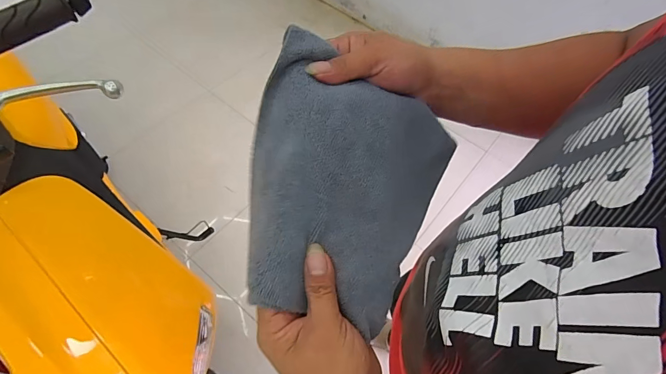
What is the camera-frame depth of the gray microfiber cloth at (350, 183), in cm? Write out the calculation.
Edge pixels: (364, 80), (281, 312)
Physical span across the view ≈ 20.0 cm
Span in pixels = sqrt((364 - 281)^2 + (312 - 80)^2) = 246 px
Focal length ≈ 370 px
Distance from the camera = focal length * physical span / span in pixels = 370 * 20.0 / 246 = 30.1 cm
